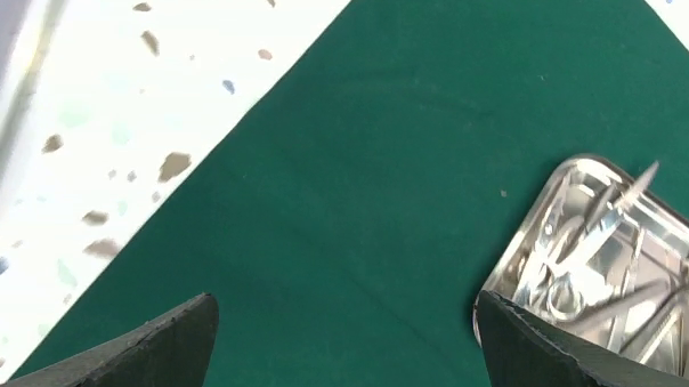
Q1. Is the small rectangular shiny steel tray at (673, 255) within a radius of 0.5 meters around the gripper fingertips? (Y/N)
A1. Y.

